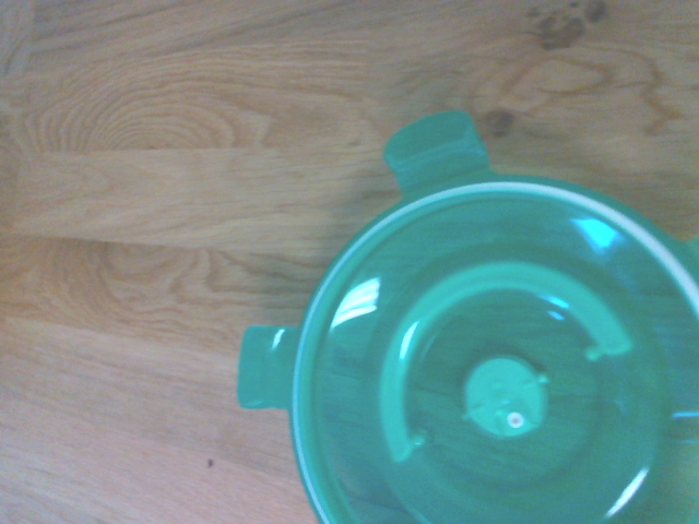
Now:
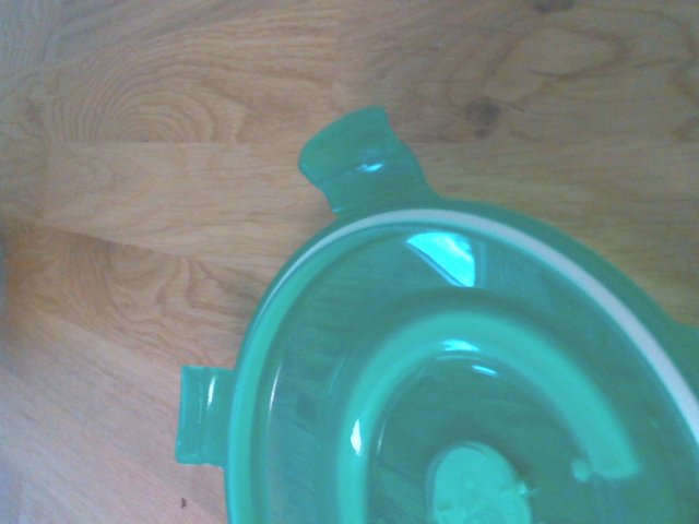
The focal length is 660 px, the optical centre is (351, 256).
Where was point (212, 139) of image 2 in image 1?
[233, 144]
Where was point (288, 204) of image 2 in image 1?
[320, 196]
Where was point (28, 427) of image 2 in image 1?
out of view
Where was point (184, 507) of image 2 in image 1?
[210, 466]
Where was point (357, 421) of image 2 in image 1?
[406, 360]
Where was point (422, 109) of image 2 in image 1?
hidden
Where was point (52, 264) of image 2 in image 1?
[28, 270]
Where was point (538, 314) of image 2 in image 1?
[560, 258]
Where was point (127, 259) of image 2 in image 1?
[131, 256]
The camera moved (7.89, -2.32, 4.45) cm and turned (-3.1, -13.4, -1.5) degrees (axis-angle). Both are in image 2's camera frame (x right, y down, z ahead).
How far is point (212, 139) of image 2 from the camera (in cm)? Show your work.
Same point in image 1: (233, 144)
Lens distortion: small
Without the rotation = (233, 144) rotated by (3.1, 13.4, 1.5) degrees = (392, 107)
Parallax in x = 392 − 212 = 180 px
Pixels from centre = 392 − 351 = 41 px
Depth = (focal length × move right − pixels from centre × move ahead) ÷ parallax = (660 × 7.89 − 41 × 4.45) ÷ 180 = (5207.4 − 182.45) ÷ 180 = 5024.95 ÷ 180 = 27.9 cm
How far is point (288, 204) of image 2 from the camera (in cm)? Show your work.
Same point in image 1: (320, 196)
Lens distortion: small
Without the rotation = (320, 196) rotated by (3.1, 13.4, 1.5) degrees = (478, 160)
Parallax in x = 478 − 288 = 190 px
Pixels from centre = 478 − 351 = 127 px
Depth = (focal length × move right − pixels from centre × move ahead) ÷ parallax = (660 × 7.89 − 127 × 4.45) ÷ 190 = (5207.4 − 565.15) ÷ 190 = 4642.25 ÷ 190 = 24.4 cm
